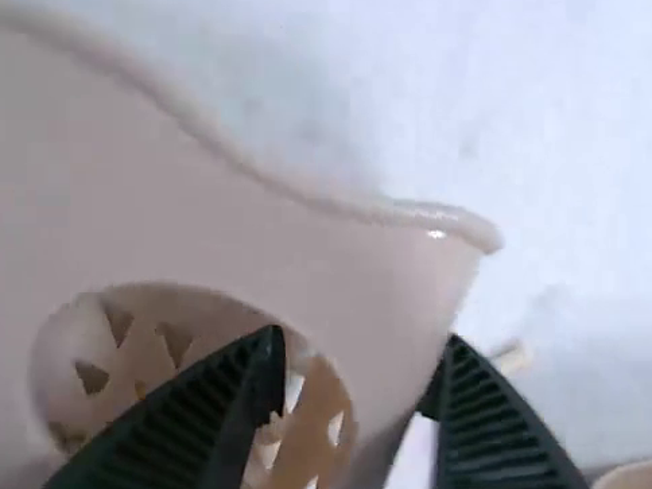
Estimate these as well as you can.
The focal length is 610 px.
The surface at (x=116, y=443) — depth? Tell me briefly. 0.092 m.
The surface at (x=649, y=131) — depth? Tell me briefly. 0.170 m.
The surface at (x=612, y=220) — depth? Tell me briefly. 0.171 m.
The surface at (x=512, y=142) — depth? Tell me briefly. 0.166 m.
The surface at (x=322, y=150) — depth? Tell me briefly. 0.161 m.
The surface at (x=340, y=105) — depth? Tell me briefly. 0.161 m.
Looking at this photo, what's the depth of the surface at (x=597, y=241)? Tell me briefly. 0.171 m, roughly.
